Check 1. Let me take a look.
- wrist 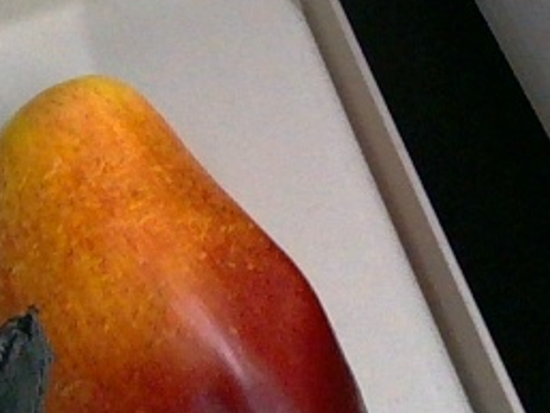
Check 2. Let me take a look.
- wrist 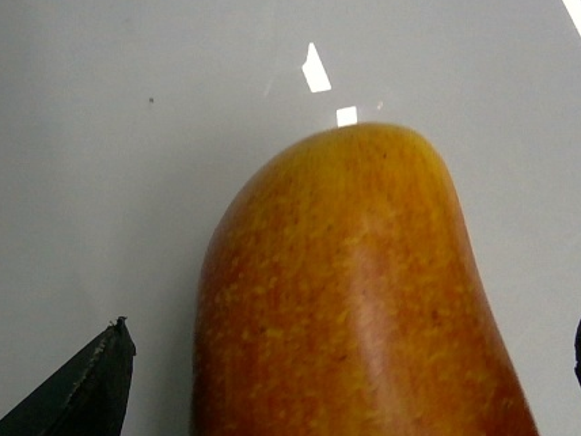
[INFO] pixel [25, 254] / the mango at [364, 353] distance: 10.2 centimetres
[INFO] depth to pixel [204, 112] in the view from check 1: 23.0 centimetres
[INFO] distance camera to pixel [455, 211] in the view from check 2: 9.9 centimetres
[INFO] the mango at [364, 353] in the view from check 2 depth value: 7.8 centimetres
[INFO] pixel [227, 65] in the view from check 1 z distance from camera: 23.5 centimetres
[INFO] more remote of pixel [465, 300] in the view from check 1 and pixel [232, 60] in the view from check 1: Pixel [232, 60] in the view from check 1
